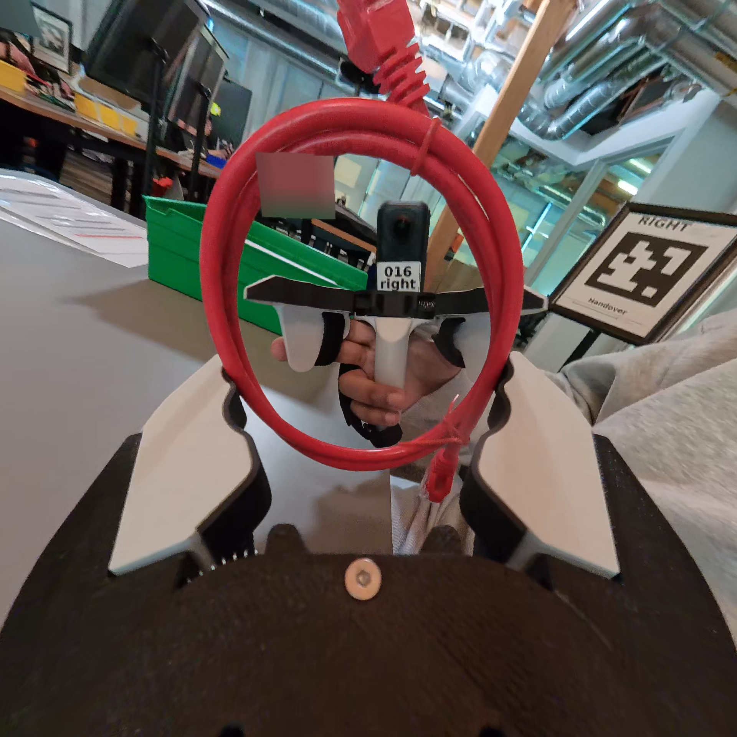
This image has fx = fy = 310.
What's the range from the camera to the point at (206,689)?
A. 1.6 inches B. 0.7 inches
A.
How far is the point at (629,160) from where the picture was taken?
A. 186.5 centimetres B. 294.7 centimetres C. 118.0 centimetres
B.
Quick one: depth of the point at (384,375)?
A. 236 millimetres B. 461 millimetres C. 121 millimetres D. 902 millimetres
A.
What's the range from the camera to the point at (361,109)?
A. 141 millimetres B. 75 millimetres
B.
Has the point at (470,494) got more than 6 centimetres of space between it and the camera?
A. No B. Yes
B.
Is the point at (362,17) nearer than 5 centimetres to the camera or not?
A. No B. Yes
A.
